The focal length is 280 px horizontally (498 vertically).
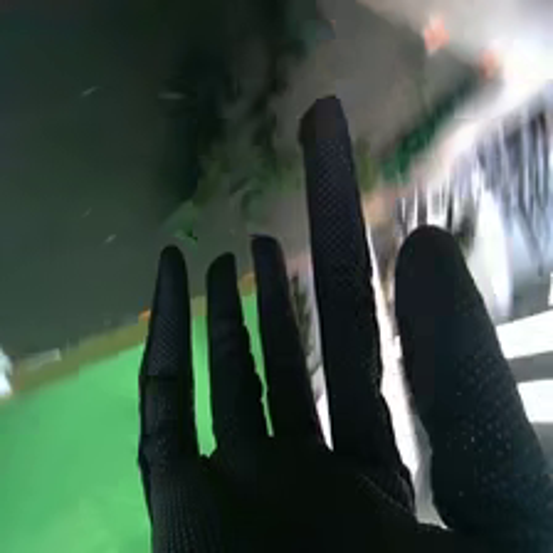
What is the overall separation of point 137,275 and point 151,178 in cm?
10.4

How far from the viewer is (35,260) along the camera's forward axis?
0.491ft

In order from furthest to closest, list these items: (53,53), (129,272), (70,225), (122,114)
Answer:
1. (129,272)
2. (70,225)
3. (122,114)
4. (53,53)

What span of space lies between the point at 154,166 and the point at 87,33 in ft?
0.197

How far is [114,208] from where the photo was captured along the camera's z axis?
5.92 inches

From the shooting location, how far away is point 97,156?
0.119m

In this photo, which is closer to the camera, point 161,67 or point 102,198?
point 161,67

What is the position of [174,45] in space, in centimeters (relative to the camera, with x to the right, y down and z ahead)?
(-3.7, -4.5, 9.8)

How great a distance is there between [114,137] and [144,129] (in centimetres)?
1.2

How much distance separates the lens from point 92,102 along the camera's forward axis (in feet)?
0.324

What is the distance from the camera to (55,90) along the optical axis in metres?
0.090

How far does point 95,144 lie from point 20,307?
12.0 cm

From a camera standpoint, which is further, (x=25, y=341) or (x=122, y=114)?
(x=25, y=341)

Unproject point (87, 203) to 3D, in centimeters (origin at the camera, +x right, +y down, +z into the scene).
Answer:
(-9.5, -2.0, 13.7)

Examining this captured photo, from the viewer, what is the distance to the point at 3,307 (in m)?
0.168

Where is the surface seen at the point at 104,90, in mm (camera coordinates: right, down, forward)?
(-62, -37, 98)

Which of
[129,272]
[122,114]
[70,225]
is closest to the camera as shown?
[122,114]

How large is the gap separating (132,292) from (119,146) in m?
0.158

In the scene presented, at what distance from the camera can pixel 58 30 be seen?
78mm

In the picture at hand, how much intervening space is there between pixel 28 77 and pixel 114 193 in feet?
0.197

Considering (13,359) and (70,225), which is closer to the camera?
(70,225)

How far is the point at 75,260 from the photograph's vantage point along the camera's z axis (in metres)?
0.168

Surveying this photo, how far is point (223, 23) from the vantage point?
10.1 centimetres
